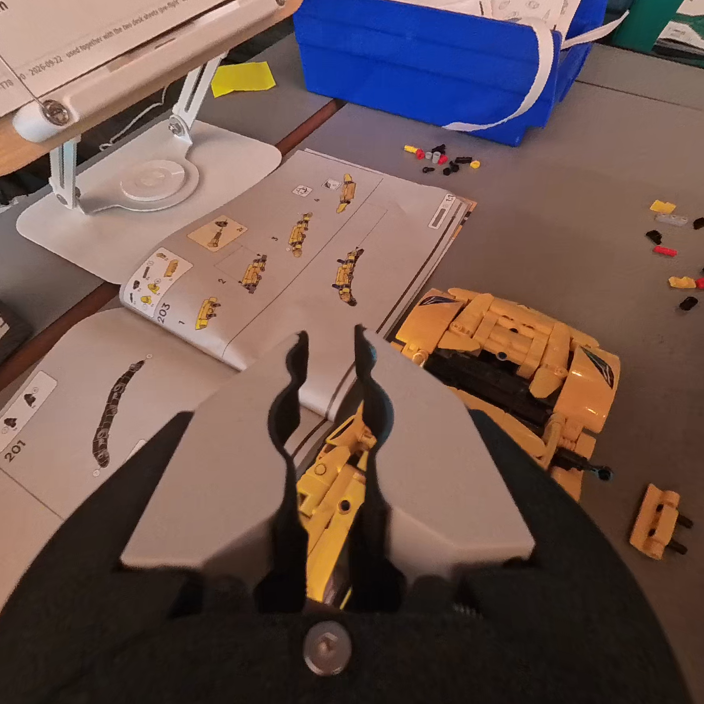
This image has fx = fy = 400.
From this vantage point, how far off is the surface at (444, 15)?
A. 372 mm
B. 199 mm
C. 57 mm
D. 106 mm
-> A. 372 mm
Would you say the surface at (362, 94) or the surface at (182, 190) is farther from the camera?
A. the surface at (182, 190)
B. the surface at (362, 94)
-> B. the surface at (362, 94)
I need to know which of the surface at (173, 536) and the surface at (415, 240) is farther from the camera.
A. the surface at (173, 536)
B. the surface at (415, 240)
-> B. the surface at (415, 240)
